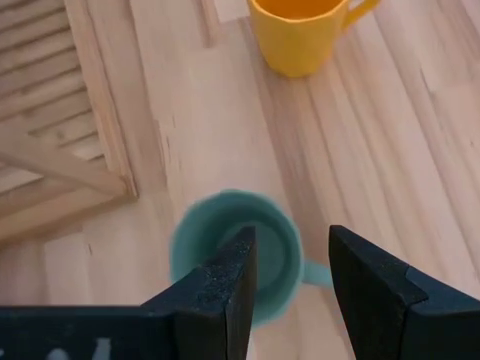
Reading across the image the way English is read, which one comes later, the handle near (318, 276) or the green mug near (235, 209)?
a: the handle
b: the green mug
a
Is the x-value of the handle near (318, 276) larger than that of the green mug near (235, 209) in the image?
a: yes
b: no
a
